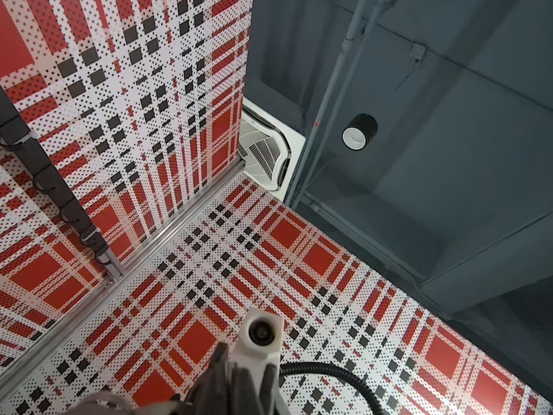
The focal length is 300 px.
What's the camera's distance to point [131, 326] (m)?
It's 0.684 m away.
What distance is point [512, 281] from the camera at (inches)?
I'd estimate 98.4 in.
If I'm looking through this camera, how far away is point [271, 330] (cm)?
Close to 24.4 cm.
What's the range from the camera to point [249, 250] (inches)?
That's 33.2 in.
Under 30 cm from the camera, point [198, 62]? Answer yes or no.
no
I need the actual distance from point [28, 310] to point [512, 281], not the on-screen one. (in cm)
approx 296.7 cm
